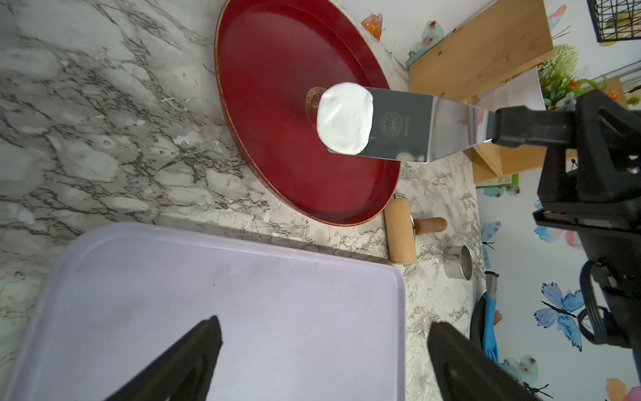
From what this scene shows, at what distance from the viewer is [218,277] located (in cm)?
20.0

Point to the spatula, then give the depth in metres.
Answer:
(409, 125), 0.188 metres

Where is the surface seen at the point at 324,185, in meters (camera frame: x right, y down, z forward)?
(0.001, -0.023, 0.296)

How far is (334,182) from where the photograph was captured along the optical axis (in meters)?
0.308

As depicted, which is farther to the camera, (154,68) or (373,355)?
(373,355)

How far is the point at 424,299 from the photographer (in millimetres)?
415

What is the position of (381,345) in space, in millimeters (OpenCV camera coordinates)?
(83, 187, 321)

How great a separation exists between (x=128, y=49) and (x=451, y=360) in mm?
288

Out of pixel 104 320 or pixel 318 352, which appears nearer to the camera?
pixel 104 320

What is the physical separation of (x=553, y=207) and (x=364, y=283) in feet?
0.698

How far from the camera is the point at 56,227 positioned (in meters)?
0.147

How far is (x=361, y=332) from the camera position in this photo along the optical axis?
0.299 meters

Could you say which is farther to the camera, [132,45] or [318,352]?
[318,352]

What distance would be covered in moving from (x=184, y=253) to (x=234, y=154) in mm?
99

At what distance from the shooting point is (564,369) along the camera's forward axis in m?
0.542

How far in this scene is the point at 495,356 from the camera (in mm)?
526

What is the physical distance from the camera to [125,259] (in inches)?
6.43

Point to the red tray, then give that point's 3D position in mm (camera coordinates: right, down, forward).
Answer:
(278, 69), at (-55, -155, 275)

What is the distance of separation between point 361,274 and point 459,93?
1.147ft
